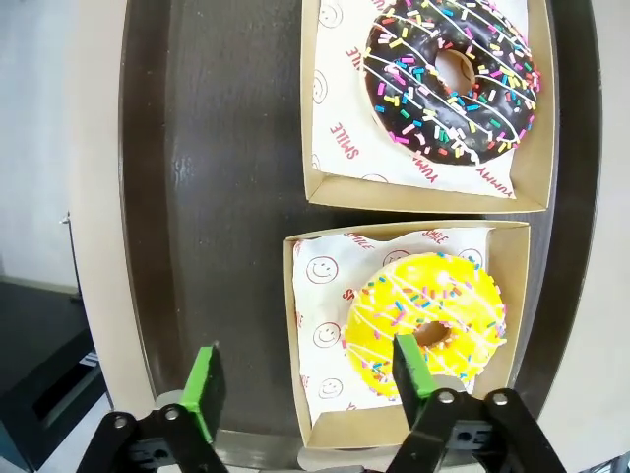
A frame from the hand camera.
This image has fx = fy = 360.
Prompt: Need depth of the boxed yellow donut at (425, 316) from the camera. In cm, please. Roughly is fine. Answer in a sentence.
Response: From where the picture was taken, the boxed yellow donut at (425, 316) is about 18 centimetres away.

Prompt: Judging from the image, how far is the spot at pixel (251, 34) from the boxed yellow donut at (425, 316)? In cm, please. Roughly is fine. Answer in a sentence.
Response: Measured point to point, the spot at pixel (251, 34) and the boxed yellow donut at (425, 316) are 19 centimetres apart.

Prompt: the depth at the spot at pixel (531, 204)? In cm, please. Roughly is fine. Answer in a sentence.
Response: Relative to the camera, the spot at pixel (531, 204) sits at a depth of 17 centimetres.

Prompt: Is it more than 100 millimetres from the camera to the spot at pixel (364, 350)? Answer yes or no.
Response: yes

